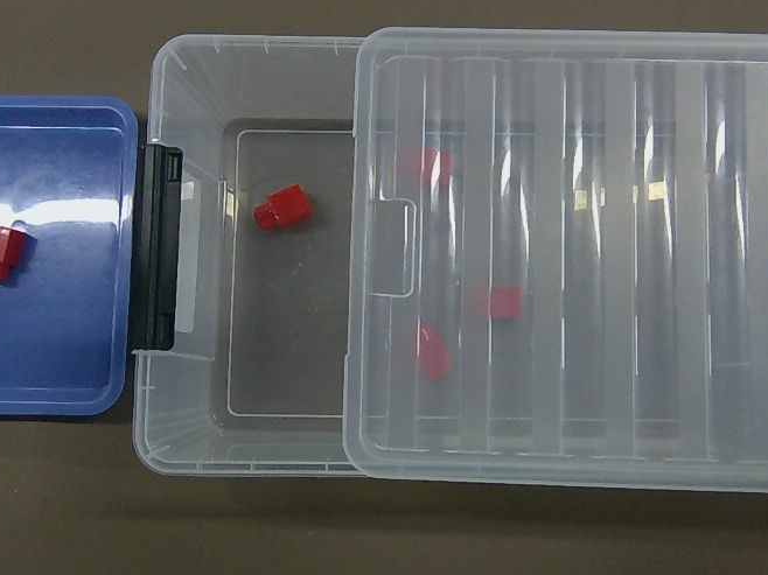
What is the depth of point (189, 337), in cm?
84.5
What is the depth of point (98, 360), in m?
0.838
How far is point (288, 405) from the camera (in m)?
0.842
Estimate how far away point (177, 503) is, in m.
0.836
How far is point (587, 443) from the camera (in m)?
0.660
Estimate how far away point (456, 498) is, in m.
0.835
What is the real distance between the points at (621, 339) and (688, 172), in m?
0.159
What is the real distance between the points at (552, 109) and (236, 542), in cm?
53.4
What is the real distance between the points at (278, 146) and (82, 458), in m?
0.390
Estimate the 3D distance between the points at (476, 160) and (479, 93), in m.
0.060
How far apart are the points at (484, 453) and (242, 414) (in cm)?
29.2
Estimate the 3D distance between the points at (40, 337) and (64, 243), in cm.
10.3
